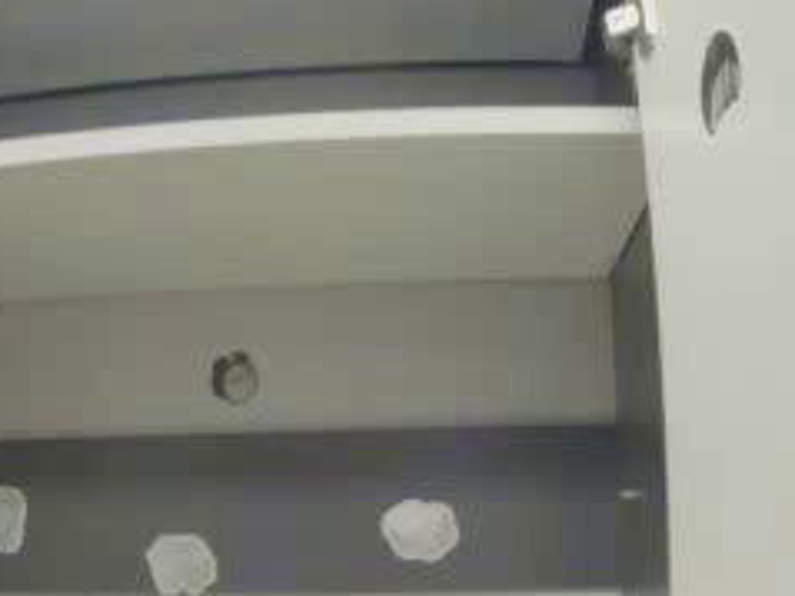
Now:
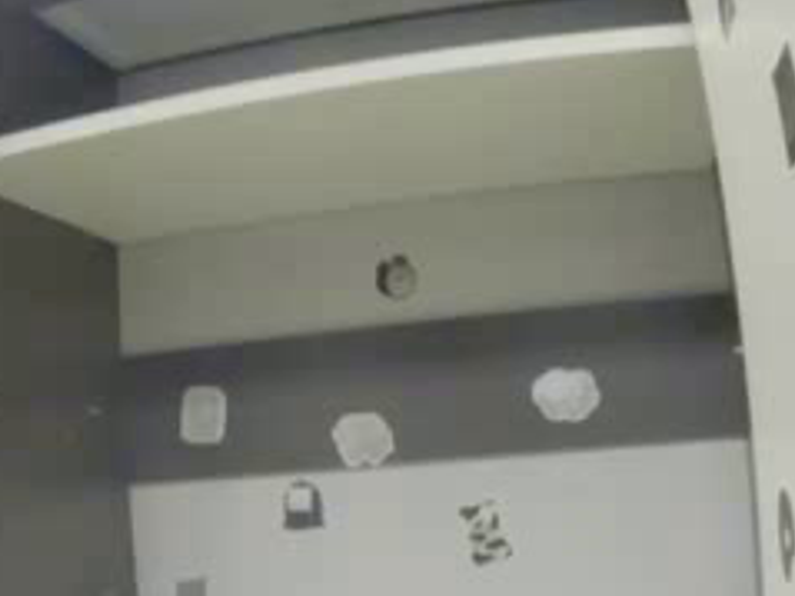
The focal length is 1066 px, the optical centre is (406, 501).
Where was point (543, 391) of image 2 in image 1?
[395, 523]
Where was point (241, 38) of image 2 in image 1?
[90, 80]
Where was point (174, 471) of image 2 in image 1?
out of view
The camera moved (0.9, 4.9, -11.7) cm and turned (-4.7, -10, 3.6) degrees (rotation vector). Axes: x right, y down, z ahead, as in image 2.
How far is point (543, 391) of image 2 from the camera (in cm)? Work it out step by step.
Match in image 1: (395, 523)
Lens distortion: too large to triangulate
Estimated depth ≈ 81.2 cm
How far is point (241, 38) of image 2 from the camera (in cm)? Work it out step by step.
Match in image 1: (90, 80)
Lens distortion: too large to triangulate
Estimated depth ≈ 82.4 cm
